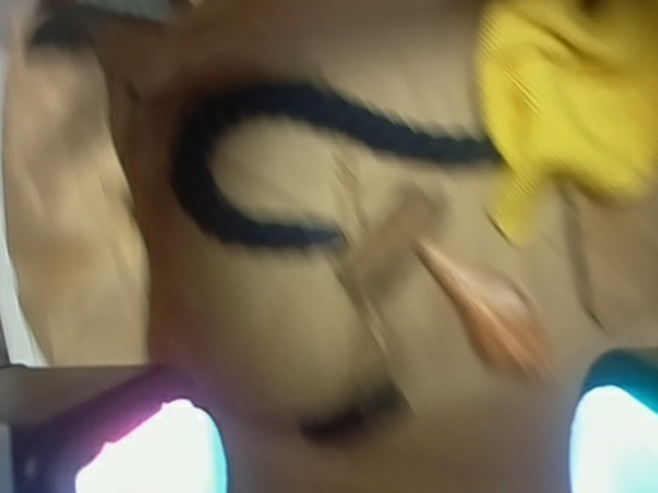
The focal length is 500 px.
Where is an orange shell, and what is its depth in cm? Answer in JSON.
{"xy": [494, 312], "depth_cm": 21.6}
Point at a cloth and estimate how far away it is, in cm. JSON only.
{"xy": [596, 94], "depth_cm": 22.1}
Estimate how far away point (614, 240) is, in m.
0.231
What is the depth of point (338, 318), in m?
0.225
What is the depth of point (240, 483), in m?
0.224
